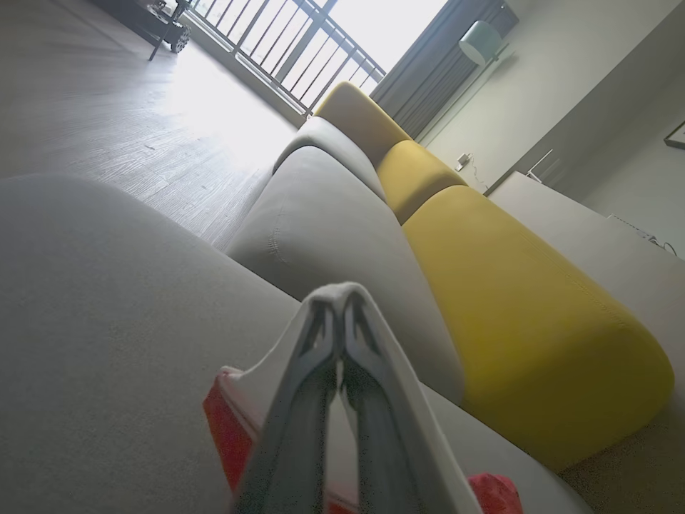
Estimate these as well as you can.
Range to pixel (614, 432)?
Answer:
729 mm
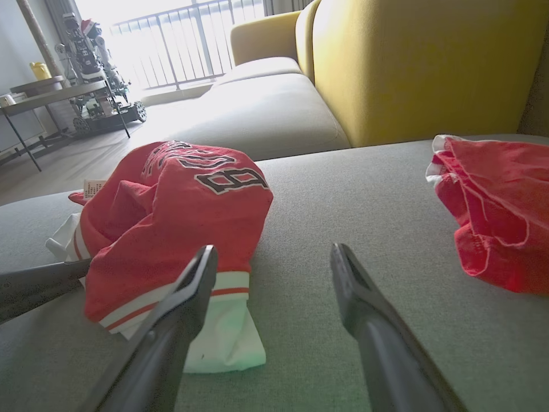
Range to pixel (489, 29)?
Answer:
479 mm
